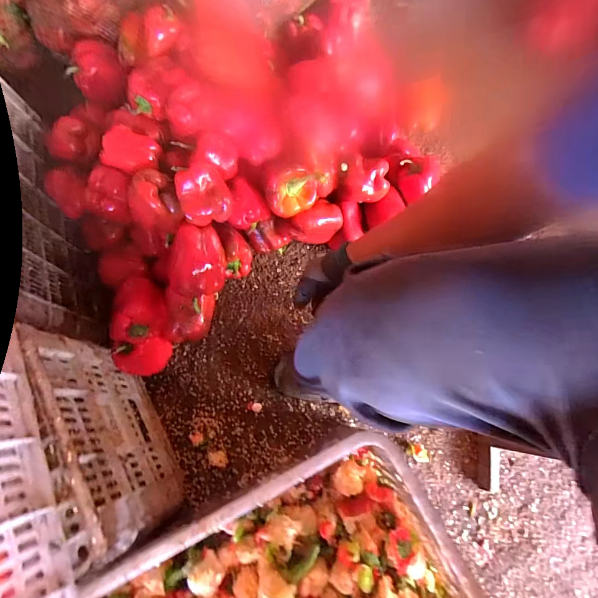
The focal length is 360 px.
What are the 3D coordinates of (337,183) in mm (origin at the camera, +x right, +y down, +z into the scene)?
(80, -238, 737)

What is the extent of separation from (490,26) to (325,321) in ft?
5.22

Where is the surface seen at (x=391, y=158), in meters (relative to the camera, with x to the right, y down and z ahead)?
(0.197, -0.297, 0.761)

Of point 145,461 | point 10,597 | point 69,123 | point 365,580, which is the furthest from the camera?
point 69,123

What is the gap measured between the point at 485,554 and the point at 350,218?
66.5 cm

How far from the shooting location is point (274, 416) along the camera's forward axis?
70.4cm

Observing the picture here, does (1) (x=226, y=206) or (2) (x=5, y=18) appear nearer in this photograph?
(1) (x=226, y=206)

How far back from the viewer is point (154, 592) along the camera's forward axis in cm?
50.0

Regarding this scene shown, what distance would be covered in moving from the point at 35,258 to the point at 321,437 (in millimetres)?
600

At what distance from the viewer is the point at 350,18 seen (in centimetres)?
87.5

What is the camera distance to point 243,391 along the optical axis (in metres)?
0.72

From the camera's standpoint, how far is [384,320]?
23.4 centimetres

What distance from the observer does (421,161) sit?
756 millimetres

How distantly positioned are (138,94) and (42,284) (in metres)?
0.36

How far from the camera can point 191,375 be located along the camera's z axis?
73.8 cm

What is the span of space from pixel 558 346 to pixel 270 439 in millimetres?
560

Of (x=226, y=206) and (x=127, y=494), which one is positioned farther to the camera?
(x=226, y=206)

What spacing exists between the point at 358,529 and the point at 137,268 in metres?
0.62

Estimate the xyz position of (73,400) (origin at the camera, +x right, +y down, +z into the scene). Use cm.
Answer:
(-32.3, 14.4, 51.4)

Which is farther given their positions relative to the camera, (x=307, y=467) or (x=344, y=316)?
(x=307, y=467)

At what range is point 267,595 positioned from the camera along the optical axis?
17.21 inches

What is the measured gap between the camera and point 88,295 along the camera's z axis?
0.75 metres

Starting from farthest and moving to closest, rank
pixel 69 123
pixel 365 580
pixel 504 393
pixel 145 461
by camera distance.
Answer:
pixel 69 123
pixel 145 461
pixel 365 580
pixel 504 393
